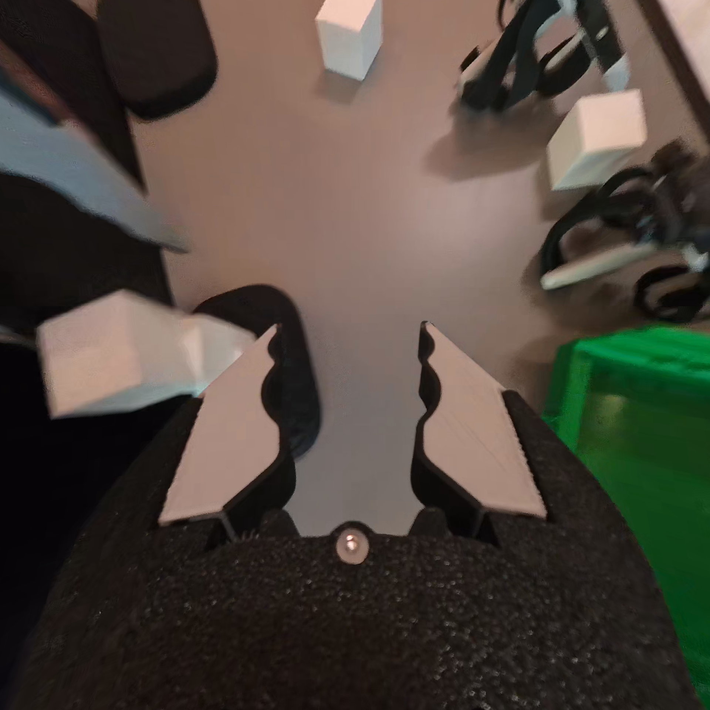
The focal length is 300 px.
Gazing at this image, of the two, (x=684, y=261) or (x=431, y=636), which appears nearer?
(x=431, y=636)

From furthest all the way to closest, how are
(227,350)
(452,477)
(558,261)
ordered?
(558,261), (227,350), (452,477)

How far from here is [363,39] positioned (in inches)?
11.72

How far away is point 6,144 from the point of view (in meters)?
0.107

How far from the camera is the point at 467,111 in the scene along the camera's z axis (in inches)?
12.49

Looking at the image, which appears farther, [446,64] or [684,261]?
[446,64]

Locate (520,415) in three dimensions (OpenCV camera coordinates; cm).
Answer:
(4.7, 1.7, 8.4)

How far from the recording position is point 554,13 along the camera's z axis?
0.243m

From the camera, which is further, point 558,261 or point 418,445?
point 558,261

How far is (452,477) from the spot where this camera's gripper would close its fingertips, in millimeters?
98

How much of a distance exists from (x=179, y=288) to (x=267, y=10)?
0.351 meters

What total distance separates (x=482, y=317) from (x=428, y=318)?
0.174 ft

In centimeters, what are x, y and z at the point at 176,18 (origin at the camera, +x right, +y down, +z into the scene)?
(-21.0, -39.6, 35.1)

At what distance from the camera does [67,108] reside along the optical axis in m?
0.305

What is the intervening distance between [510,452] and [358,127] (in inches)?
14.91

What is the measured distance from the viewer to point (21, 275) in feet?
0.767

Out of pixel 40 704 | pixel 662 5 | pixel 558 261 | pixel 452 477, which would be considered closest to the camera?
pixel 40 704

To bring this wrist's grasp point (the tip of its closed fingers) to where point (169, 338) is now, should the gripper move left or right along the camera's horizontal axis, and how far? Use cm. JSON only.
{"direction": "left", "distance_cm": 11.1}

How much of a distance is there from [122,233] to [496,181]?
0.397 meters

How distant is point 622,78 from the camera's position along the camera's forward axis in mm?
271

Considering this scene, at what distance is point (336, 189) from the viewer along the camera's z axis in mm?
327

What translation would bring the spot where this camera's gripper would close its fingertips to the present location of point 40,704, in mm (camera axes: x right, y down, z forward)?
(-41, 60, -114)

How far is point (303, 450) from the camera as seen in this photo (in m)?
0.294

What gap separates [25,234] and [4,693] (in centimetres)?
31.6

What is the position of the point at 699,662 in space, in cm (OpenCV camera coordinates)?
(23.6, 21.0, 20.4)

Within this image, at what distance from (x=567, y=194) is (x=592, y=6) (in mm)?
130

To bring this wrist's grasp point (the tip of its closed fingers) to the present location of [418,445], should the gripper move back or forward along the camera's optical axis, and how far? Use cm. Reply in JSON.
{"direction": "back", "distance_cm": 7.7}
